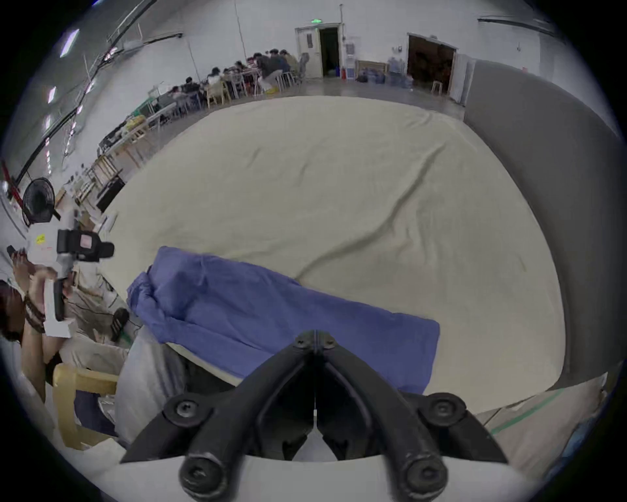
Which lies at a shorter distance from the camera: point (236, 270) or point (315, 208)? Format: JSON
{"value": "point (236, 270)"}

Does point (229, 373) or point (235, 108) sit farther from the camera? Format: JSON
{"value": "point (235, 108)"}

how far past point (366, 323) is point (209, 160), depth-wise
Answer in centimeters. Format: JSON
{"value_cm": 33.1}

